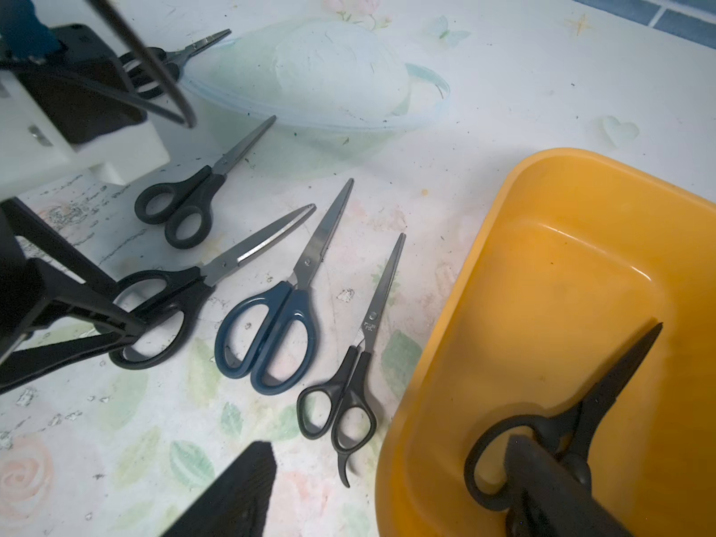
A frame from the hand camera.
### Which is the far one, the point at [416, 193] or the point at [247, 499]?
the point at [416, 193]

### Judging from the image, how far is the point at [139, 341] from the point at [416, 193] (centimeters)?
23.6 cm

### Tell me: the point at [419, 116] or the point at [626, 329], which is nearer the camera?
the point at [626, 329]

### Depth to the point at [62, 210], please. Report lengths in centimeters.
27.0 cm

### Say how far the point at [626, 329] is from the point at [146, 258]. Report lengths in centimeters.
36.8 cm

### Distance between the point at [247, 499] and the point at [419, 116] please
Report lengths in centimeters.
29.5 cm

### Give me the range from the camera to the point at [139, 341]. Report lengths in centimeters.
22.9 cm

